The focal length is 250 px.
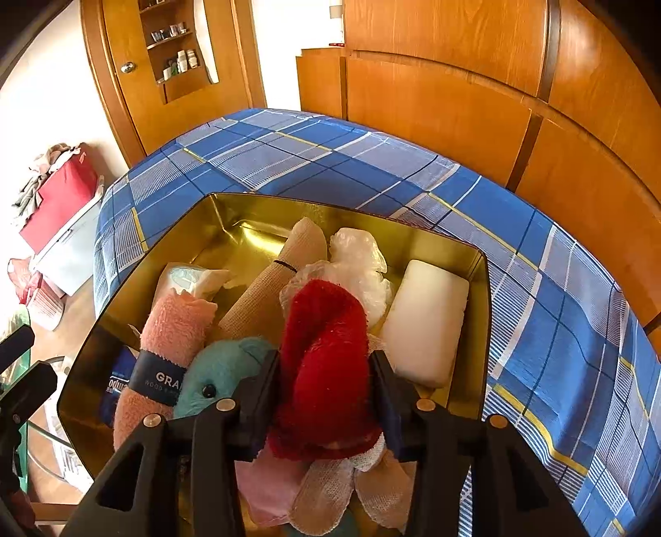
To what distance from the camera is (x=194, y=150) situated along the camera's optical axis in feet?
1.438

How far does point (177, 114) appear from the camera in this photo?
1.071m

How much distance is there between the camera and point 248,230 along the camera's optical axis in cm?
26.3

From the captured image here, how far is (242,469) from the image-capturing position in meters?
0.098

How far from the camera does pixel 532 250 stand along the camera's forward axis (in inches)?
8.86

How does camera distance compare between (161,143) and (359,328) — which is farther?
(161,143)

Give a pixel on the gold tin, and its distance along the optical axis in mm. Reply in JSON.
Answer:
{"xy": [488, 298], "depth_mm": 142}

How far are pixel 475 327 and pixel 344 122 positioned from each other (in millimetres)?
474

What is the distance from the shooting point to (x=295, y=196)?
0.975 feet

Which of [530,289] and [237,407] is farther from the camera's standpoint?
[530,289]

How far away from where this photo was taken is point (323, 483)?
9.6 cm

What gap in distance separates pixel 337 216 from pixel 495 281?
0.163m

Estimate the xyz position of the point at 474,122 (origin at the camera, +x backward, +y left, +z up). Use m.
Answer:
(-0.284, -0.233, 0.260)

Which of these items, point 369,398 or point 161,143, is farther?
point 161,143

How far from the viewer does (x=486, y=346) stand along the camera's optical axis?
12.4 centimetres

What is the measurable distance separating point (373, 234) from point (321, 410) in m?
0.153

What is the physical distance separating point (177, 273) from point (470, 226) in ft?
1.001

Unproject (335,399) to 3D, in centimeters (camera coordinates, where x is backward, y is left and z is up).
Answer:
(-8.9, -0.4, -4.2)
